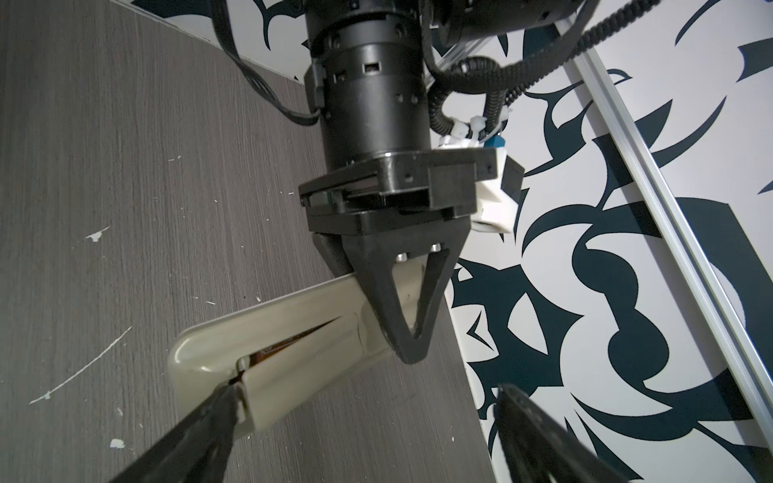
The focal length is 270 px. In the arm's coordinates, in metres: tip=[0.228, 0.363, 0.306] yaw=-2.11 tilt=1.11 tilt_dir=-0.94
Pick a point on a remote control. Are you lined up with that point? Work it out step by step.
Remote control: pixel (293, 330)
Where the gripper would land if lowered straight down: (308, 401)
Offset right in the image ≈ -0.015 m
Offset up in the image ≈ 0.026 m
Image right, in the arm's axes = (cos(yaw), sin(yaw)) = (cos(-2.11), sin(-2.11)) = (-0.513, -0.858)
Image up, in the arm's axes = (-sin(yaw), cos(yaw)) = (0.858, -0.513)
Move = offset right × image right + offset up × image up = -0.015 × (-0.513, -0.858) + 0.026 × (0.858, -0.513) = (0.030, 0.000) m
Target = tip + move = (0.228, 0.363) + (0.030, 0.000) = (0.258, 0.363) m
Distance to move = √(0.030² + 0.000²) = 0.030 m
Lined up (within 0.02 m)? 0.030 ≥ 0.02, so no
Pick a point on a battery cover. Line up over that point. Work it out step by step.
Battery cover: pixel (300, 367)
Where the gripper would land if lowered straight down: (308, 401)
Offset right in the image ≈ -0.007 m
Offset up in the image ≈ 0.012 m
Image right, in the arm's axes = (cos(yaw), sin(yaw)) = (cos(-2.11), sin(-2.11)) = (-0.513, -0.858)
Image up, in the arm's axes = (-sin(yaw), cos(yaw)) = (0.858, -0.513)
Move = offset right × image right + offset up × image up = -0.007 × (-0.513, -0.858) + 0.012 × (0.858, -0.513) = (0.014, 0.000) m
Target = tip + move = (0.228, 0.363) + (0.014, 0.000) = (0.242, 0.363) m
Distance to move = √(0.014² + 0.000²) = 0.014 m
Lined up to begin with (within 0.02 m)? 0.014 < 0.02, so yes
